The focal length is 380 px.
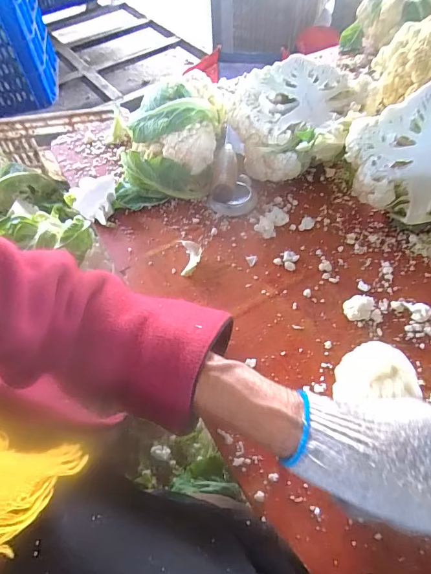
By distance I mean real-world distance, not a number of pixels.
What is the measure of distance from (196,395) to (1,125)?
2.554ft

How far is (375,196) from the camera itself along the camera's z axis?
16.36 inches

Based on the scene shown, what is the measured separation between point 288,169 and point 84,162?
298mm

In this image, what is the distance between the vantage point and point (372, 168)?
40.9 cm

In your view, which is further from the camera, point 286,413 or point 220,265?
point 220,265

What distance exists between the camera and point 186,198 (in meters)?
0.48

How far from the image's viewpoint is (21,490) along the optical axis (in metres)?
0.16

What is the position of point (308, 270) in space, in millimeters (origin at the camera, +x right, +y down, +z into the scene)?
(102, -18, 414)

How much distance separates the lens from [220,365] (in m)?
0.26

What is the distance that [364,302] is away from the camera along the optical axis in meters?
0.36

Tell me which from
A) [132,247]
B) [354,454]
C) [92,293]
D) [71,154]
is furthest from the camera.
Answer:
[71,154]

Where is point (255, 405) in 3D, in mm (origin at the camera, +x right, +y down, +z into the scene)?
(26, 75, 237)

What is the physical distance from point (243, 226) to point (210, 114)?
142 millimetres

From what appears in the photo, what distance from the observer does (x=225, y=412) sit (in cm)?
25.3

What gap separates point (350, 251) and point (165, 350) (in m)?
0.26

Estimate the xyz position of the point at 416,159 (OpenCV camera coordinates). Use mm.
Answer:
(212, -134, 395)

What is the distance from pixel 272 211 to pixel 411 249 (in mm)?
162

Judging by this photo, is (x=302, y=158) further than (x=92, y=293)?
Yes

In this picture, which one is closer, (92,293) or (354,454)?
(354,454)

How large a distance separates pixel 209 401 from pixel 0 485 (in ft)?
0.44

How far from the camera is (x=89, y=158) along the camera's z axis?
0.56 metres

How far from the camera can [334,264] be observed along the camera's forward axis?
414mm

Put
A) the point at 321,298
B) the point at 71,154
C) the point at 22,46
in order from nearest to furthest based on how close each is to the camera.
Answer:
1. the point at 321,298
2. the point at 71,154
3. the point at 22,46
